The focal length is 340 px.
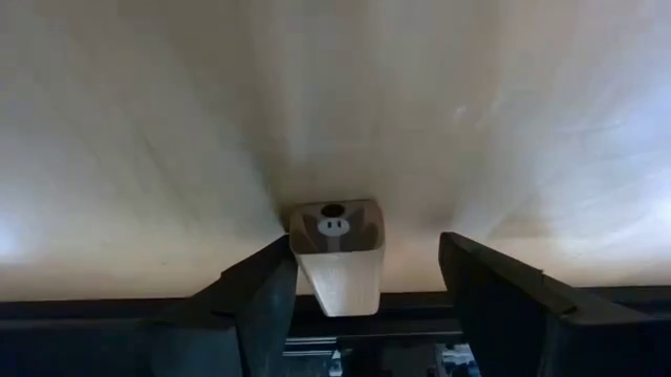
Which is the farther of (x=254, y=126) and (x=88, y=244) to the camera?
(x=88, y=244)

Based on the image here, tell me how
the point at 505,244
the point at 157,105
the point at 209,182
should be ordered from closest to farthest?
1. the point at 157,105
2. the point at 209,182
3. the point at 505,244

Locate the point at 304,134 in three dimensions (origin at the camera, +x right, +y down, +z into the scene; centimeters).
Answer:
(-0.7, -1.2, 7.2)

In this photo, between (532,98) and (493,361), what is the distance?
57mm

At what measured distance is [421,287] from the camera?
168mm

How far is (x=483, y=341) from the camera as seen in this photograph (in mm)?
79

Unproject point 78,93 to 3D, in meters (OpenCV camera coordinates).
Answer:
(-0.047, -0.017, 0.060)

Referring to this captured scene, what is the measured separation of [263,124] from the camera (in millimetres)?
69

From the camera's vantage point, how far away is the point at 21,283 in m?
0.140

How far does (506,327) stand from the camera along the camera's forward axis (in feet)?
0.230

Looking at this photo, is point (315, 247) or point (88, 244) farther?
point (88, 244)

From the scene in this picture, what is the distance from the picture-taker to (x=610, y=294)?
7.00 inches

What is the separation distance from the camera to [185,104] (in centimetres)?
6.3

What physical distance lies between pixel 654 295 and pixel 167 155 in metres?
0.240

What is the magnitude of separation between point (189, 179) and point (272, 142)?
0.085ft

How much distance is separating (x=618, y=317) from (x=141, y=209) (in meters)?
0.111

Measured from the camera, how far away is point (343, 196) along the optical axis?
9.5 centimetres
